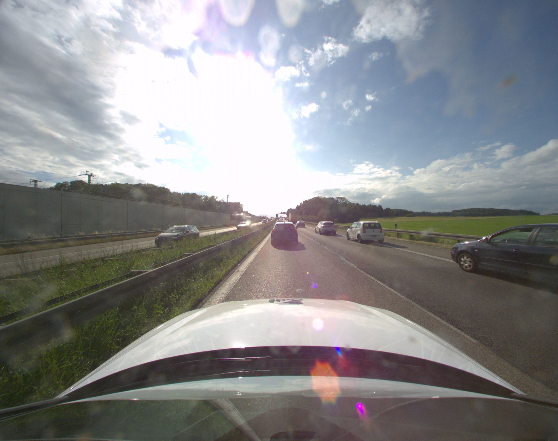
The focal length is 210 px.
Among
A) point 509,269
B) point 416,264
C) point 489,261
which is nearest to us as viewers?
point 509,269

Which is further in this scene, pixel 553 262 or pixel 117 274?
pixel 553 262

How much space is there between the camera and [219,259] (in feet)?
22.4

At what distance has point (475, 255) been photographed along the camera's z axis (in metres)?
5.86

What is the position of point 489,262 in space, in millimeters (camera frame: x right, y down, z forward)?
(5435, 1118, 5486)

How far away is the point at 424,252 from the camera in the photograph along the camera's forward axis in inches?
382

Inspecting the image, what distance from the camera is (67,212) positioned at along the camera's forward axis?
960 inches

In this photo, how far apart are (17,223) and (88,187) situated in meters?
38.2

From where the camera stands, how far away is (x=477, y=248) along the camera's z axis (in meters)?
5.81

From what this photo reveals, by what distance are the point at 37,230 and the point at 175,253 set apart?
2750 centimetres

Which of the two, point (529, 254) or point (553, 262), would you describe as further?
point (529, 254)

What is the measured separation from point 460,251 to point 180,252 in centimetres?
823

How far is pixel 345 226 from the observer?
30182mm

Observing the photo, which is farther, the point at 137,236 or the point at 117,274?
the point at 137,236

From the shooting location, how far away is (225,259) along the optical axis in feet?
24.0

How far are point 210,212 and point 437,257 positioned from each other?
7279 cm

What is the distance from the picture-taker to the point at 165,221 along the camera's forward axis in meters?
44.9

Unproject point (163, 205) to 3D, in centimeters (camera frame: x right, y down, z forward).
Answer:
(-2540, -279, 4443)

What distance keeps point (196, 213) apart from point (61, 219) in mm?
37990

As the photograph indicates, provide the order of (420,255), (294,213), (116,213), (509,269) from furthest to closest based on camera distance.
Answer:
(294,213) → (116,213) → (420,255) → (509,269)

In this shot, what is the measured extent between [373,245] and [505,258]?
25.6 ft

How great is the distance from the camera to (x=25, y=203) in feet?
66.8

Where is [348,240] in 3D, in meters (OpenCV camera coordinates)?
(4.94, 1.58, 15.66)
